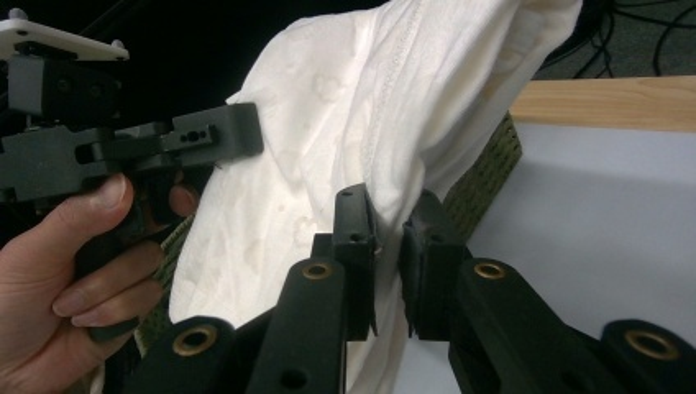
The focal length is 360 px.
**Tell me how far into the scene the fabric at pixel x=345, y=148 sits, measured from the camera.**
12.4cm

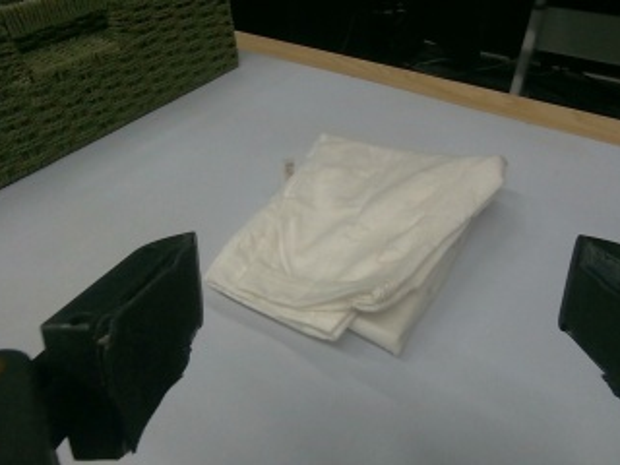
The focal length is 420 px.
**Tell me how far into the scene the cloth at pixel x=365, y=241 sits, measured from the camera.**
25.4cm

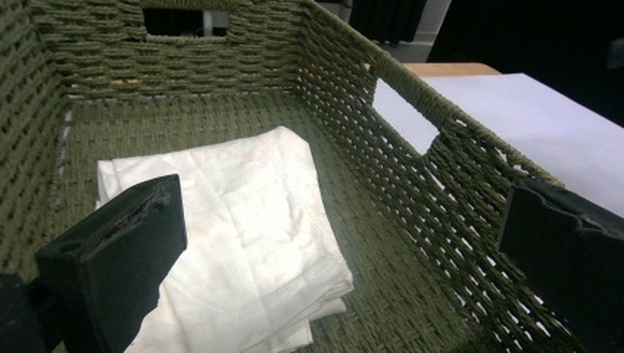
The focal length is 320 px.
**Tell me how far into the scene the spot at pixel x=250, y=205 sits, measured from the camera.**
22.3cm

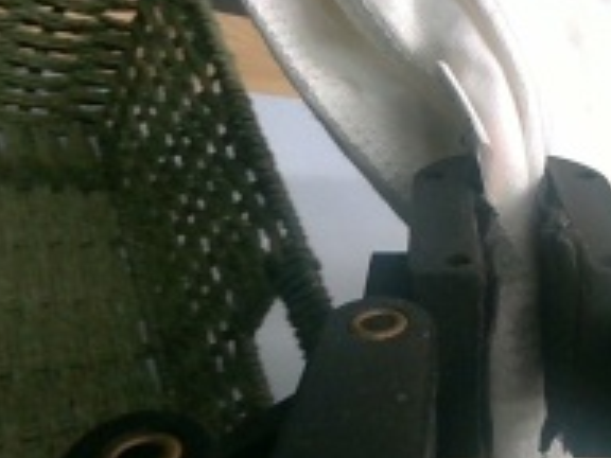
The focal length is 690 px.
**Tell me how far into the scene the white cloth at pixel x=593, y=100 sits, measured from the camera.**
14.5cm

